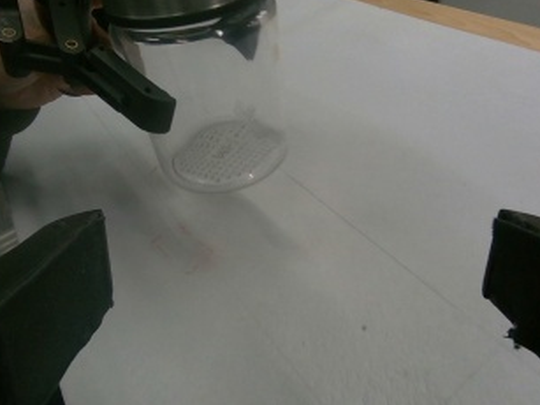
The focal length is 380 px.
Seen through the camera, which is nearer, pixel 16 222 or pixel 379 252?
pixel 379 252

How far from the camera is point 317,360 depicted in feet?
0.669

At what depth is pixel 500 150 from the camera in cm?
29.8

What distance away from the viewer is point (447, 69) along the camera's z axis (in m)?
0.392

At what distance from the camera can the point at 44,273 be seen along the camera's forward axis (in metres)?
0.064

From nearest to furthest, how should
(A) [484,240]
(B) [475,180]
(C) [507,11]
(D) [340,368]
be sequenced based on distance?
(D) [340,368]
(A) [484,240]
(B) [475,180]
(C) [507,11]

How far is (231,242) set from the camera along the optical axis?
0.267 m

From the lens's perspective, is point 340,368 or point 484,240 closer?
point 340,368

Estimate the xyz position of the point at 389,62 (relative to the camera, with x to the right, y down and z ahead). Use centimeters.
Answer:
(13.0, -15.2, 41.6)

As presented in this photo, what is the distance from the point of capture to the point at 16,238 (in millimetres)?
295

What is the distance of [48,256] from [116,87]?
0.114m

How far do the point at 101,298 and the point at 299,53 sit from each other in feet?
1.401

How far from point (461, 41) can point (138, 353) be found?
447mm

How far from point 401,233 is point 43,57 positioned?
8.72 inches

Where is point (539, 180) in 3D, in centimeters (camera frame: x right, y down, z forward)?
(18.9, -1.5, 27.2)

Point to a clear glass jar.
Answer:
[218, 113]

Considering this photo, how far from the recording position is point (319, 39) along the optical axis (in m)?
0.476

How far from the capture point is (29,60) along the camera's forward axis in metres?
0.152
